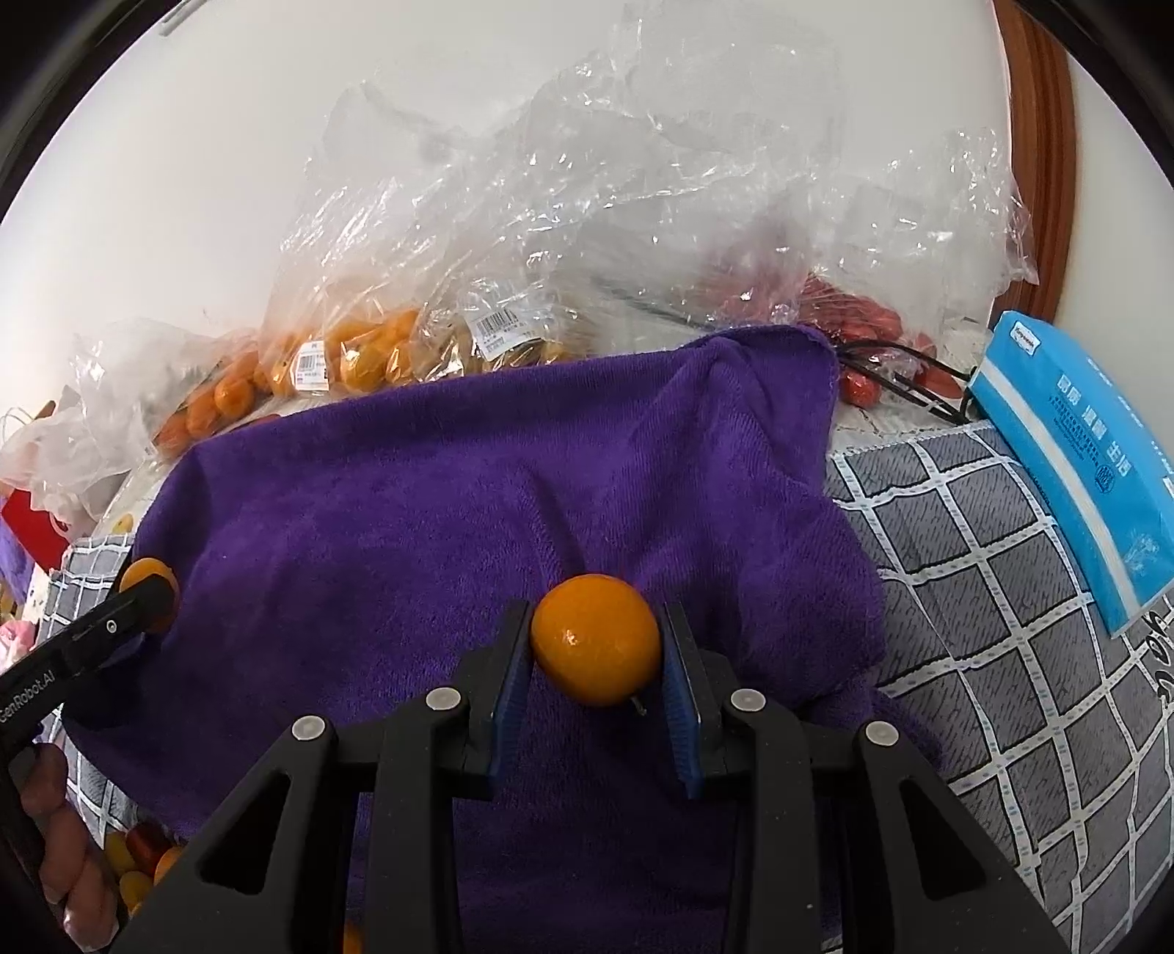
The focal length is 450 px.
Prompt: Does a 0.7 inches opening suffice to grasp the big orange seen at x=593, y=630 across its width? (yes/no)
Response: no

Prompt: Which is the closer of the two, the purple cloth seen at x=352, y=544 or the big orange seen at x=593, y=630?
Response: The closer one is the big orange.

Prompt: Measure the straight-line distance from the purple cloth seen at x=352, y=544 to the big orange seen at x=593, y=630. (in inches) Roughly is fine.
Response: Just about 5 inches.

